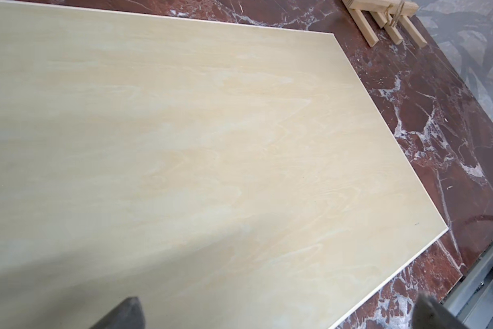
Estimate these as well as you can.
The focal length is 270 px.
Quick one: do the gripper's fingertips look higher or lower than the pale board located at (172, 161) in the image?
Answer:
lower
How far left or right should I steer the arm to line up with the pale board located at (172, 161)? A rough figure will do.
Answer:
left: 3 inches
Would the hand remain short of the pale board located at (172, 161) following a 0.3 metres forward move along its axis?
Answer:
no
